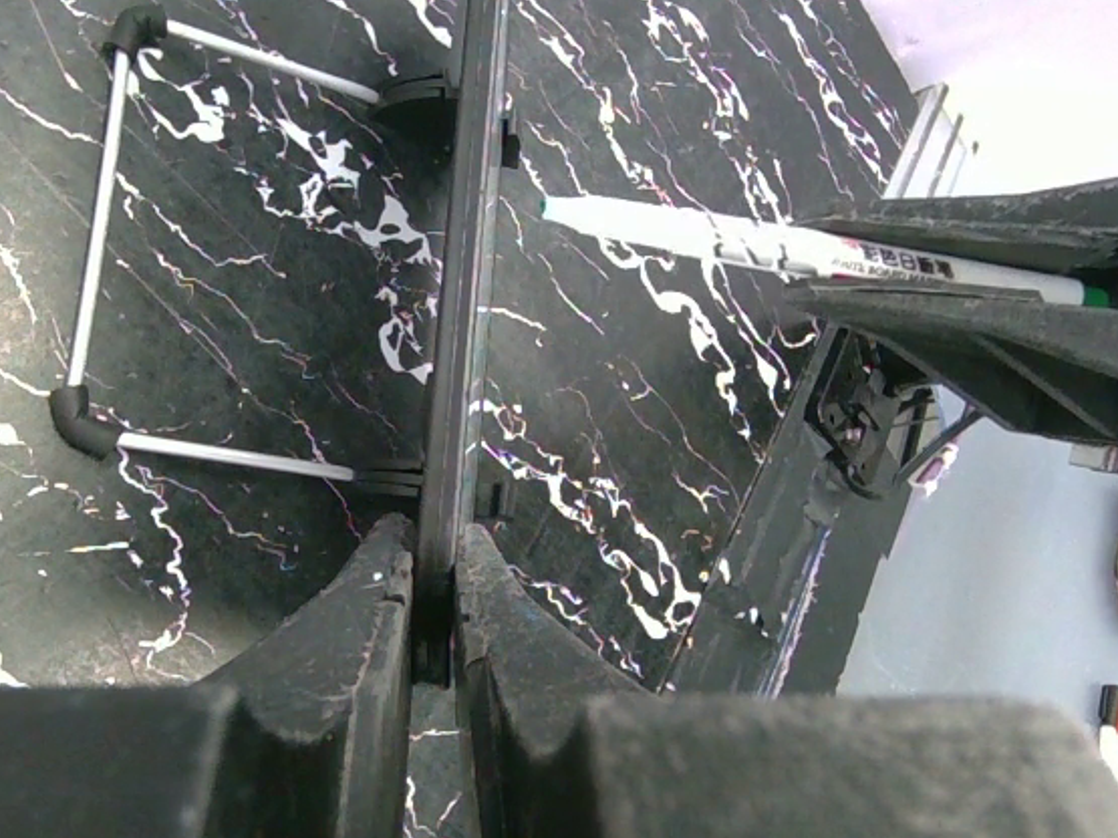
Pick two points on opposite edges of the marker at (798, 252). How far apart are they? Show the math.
Physical span ≈ 12.7 cm
Opposite edges: (542, 209), (1104, 304)
Span in the image = sqrt((1104 - 542)^2 + (304 - 209)^2) = 570 px
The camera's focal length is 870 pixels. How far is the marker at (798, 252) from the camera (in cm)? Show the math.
Distance from the camera = focal length * physical span / span in the image = 870 * 12.7 / 570 = 19.4 cm
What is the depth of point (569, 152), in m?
0.431
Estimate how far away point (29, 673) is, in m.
0.255
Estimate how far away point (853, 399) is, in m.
0.540
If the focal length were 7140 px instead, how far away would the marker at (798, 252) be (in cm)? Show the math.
Distance from the camera = focal length * physical span / span in the image = 7140 * 12.7 / 570 = 159.1 cm
